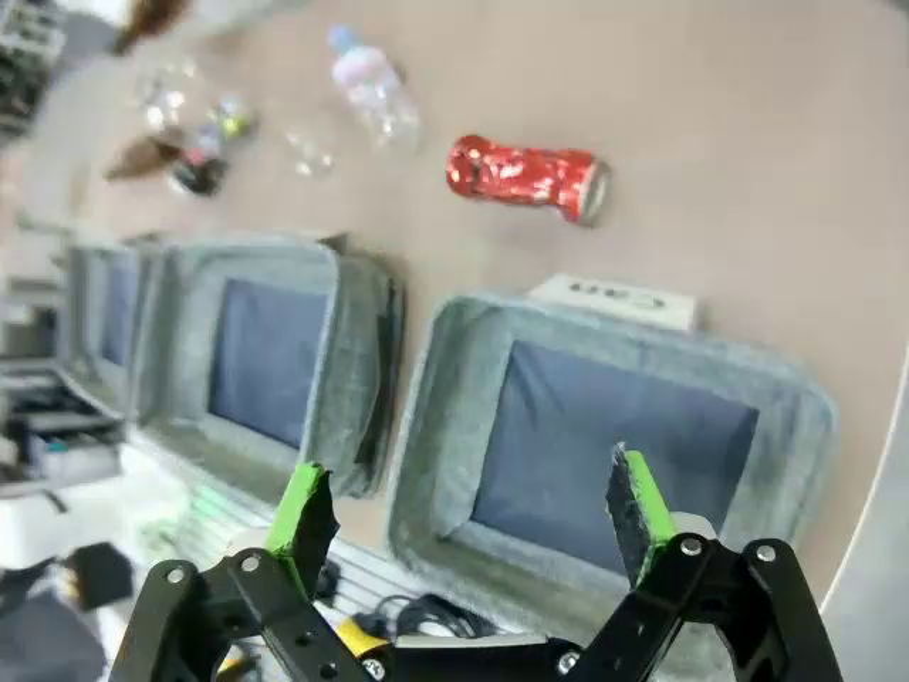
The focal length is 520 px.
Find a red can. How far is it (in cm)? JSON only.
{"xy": [526, 174], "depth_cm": 37.0}
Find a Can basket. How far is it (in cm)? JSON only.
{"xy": [428, 442], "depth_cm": 41.2}
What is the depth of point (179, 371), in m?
0.553
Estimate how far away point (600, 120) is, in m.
0.383
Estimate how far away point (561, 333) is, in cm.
39.0
